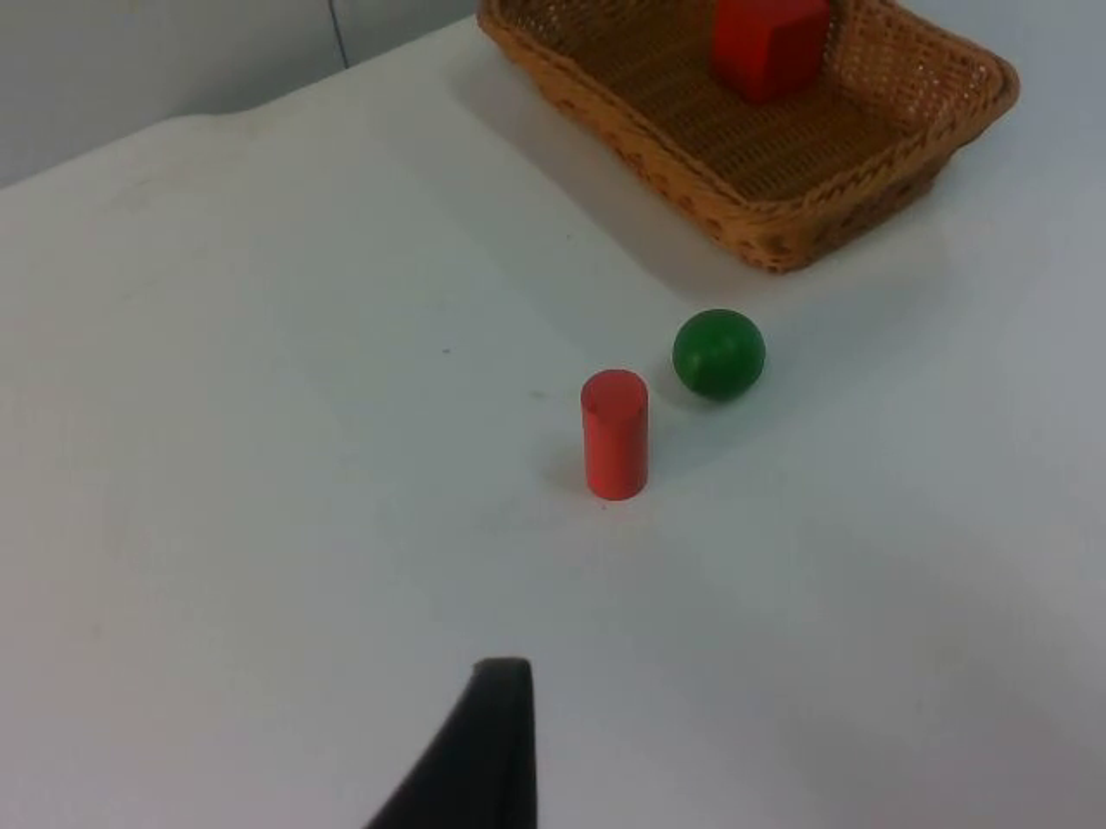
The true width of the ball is 4.5 centimeters.
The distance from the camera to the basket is 52.1 centimeters.
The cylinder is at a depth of 46.1 centimeters.
